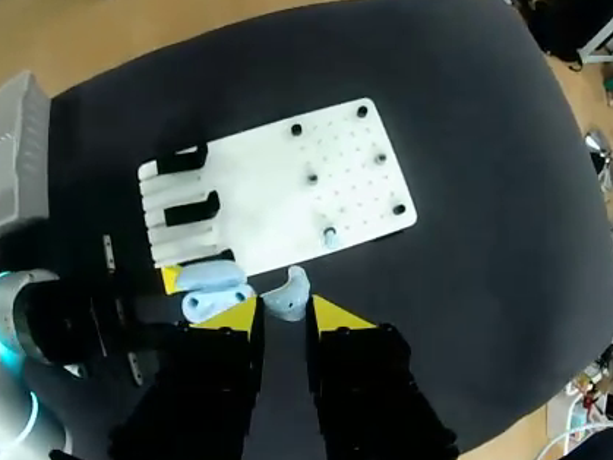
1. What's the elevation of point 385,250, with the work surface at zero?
Around 0mm.
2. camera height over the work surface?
Around 331mm.
